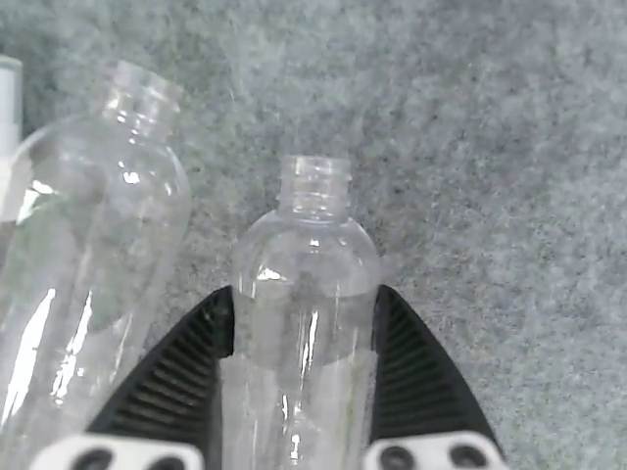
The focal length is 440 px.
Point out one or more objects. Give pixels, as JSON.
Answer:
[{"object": "clear bottle", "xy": [305, 284]}]

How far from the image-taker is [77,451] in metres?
0.072

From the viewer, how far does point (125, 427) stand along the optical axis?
8.0 cm
